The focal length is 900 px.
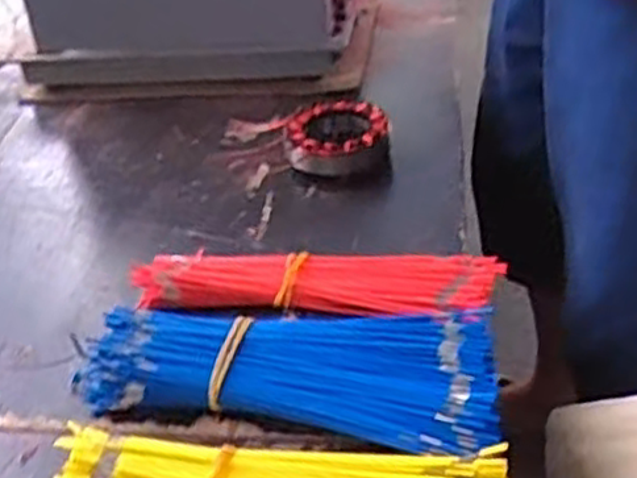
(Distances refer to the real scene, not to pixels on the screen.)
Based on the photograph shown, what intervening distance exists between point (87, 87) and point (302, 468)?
565 mm

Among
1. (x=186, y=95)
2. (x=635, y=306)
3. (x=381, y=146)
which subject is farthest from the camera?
(x=186, y=95)

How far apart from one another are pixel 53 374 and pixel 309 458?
0.634ft

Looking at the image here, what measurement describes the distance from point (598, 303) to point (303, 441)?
245 millimetres

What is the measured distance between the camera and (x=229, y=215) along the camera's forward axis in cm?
72.2

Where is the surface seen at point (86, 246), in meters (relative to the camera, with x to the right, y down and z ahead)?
(-0.181, 0.007, 0.702)

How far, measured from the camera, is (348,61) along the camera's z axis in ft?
2.89

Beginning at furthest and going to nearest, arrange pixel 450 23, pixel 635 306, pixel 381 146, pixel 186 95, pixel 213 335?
pixel 450 23 > pixel 186 95 > pixel 381 146 > pixel 635 306 > pixel 213 335

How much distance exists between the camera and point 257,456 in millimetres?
479

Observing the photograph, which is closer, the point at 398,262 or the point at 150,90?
the point at 398,262

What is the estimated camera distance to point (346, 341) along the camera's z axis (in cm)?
52.8

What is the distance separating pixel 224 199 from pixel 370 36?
1.025ft

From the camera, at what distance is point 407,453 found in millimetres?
484

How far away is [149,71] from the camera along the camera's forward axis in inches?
35.14

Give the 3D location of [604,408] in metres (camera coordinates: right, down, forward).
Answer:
(0.182, 0.108, 0.572)

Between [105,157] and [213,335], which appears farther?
[105,157]

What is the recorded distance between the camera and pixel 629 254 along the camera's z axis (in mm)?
591

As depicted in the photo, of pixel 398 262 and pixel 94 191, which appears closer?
pixel 398 262

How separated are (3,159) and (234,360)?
438mm

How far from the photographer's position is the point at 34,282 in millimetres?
667

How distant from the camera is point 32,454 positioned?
51.8 centimetres

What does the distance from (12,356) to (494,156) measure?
461 mm

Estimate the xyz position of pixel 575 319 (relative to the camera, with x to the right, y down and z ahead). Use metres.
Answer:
(0.190, 0.059, 0.664)
